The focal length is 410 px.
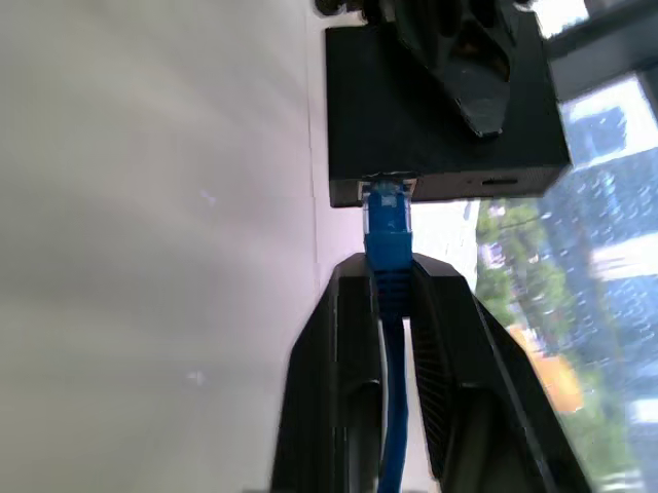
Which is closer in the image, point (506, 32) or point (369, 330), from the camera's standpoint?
point (369, 330)

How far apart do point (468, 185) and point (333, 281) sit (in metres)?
0.042

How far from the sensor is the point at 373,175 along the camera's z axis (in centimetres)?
9.4

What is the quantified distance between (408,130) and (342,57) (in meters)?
0.026

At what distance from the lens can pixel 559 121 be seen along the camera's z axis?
3.72 inches

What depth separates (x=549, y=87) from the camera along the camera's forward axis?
0.094m

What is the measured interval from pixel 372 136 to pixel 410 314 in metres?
0.042

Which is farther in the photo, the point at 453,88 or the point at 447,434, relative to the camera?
the point at 453,88

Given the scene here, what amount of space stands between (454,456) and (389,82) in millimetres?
80

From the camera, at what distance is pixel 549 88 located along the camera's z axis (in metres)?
0.094

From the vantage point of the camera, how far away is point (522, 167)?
92 millimetres

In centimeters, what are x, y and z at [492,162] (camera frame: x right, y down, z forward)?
(3.9, -1.9, 9.3)

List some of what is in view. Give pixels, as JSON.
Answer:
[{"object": "blue Ethernet cable", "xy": [389, 232]}]

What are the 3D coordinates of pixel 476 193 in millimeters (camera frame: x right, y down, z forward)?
(37, -13, 99)

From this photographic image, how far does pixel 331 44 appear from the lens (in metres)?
0.102

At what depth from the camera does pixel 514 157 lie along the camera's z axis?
93 millimetres

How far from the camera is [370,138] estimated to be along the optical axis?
0.095 metres
